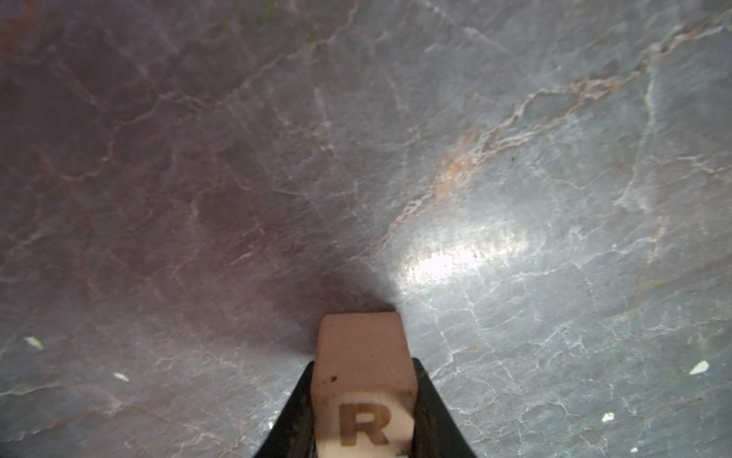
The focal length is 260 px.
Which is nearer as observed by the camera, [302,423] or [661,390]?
[302,423]

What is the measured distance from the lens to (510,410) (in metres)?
0.13

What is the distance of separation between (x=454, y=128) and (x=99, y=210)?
107 mm

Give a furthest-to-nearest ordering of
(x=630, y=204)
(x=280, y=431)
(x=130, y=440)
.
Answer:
(x=130, y=440), (x=630, y=204), (x=280, y=431)

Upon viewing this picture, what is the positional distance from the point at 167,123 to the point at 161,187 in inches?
0.69

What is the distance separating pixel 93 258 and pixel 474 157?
123mm

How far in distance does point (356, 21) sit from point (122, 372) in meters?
0.14

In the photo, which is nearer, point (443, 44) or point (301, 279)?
point (443, 44)

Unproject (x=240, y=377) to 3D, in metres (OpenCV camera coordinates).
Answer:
(-0.050, 0.057, 0.105)

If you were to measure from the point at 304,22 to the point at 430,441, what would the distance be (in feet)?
0.33

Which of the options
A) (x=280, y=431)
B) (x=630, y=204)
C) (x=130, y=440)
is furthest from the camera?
(x=130, y=440)

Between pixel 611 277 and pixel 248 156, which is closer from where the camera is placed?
pixel 248 156

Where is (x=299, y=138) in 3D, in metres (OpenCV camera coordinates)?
(-0.018, -0.024, 0.073)

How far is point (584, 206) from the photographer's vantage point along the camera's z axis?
89mm

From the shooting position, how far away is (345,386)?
0.07 metres

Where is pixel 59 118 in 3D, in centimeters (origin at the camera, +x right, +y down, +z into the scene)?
(-7.9, -2.6, 6.6)

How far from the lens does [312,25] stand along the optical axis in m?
0.06

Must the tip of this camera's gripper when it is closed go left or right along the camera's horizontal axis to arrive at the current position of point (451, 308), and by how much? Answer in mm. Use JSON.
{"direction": "right", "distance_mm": 34}

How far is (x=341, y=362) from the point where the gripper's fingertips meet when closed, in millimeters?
23

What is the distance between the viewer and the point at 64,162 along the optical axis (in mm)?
70

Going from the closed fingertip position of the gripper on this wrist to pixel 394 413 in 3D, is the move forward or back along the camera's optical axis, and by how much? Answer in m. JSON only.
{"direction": "back", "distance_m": 0.022}

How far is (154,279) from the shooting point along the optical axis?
0.09 meters

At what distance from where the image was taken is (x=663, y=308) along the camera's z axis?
11.0 cm

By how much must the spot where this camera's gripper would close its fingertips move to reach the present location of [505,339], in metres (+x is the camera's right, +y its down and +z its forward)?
(0.060, -0.006, 0.014)

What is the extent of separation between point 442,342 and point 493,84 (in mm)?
89

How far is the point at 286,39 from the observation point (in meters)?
0.06

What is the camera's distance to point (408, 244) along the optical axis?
0.290 feet
